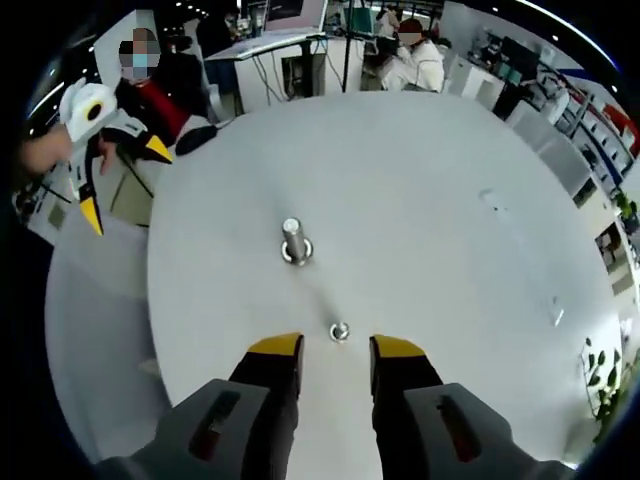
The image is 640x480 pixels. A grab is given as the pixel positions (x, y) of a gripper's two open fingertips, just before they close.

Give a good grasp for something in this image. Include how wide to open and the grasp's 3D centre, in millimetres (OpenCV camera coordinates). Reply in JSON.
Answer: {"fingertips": [[277, 247], [314, 237]], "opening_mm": 41, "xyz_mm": [-33, -3, 221]}

